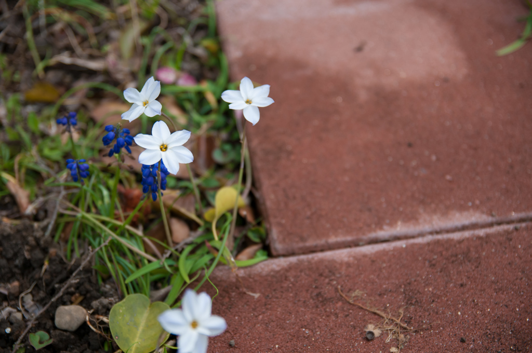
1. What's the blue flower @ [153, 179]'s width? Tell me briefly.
Something like 0.6 inches.
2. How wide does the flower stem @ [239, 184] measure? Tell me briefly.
Close to 0.1 inches.
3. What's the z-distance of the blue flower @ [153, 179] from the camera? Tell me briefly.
Approximately 11.6 inches.
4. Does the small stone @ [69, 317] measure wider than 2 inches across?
No.
